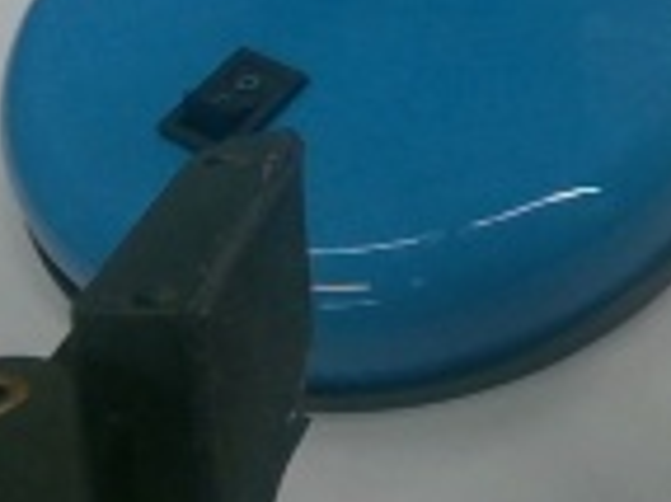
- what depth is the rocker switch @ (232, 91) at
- 0.171m
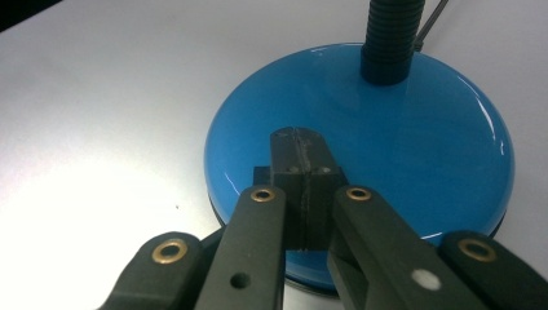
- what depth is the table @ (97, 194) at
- 0.159m
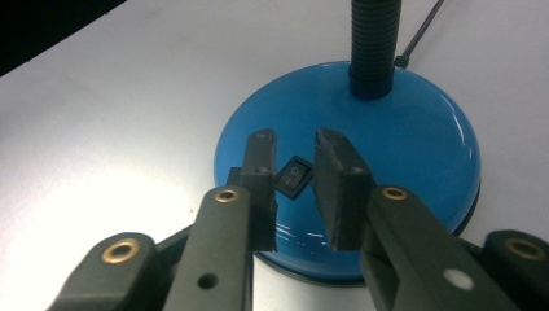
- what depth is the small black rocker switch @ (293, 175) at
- 0.136m
